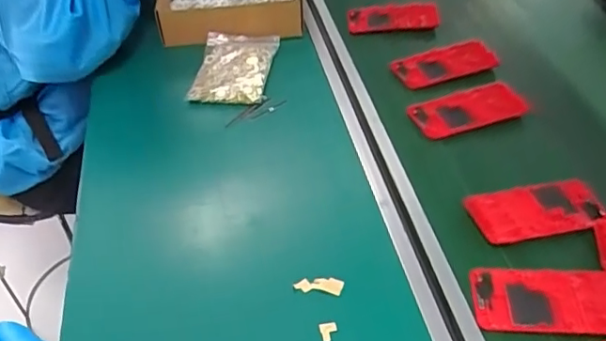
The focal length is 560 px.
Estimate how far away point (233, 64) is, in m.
0.71
